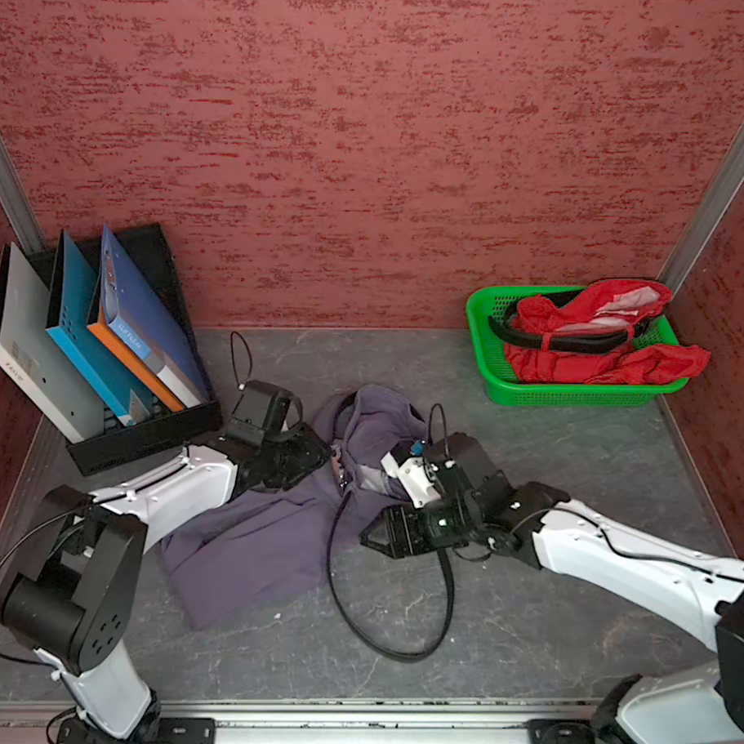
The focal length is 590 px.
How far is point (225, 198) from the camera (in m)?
1.023
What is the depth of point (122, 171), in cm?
98.8
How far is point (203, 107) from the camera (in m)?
0.896
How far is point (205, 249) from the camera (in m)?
1.117
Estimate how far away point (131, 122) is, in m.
0.921
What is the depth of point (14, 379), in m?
0.833
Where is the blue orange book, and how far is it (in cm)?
(131, 327), 84.4 cm
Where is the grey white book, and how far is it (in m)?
(19, 343), 0.827 m
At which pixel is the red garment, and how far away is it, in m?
(528, 313), 1.193 m
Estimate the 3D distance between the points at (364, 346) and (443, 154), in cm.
40.4
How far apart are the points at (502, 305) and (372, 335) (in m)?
0.270
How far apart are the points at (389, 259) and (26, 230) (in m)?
0.655
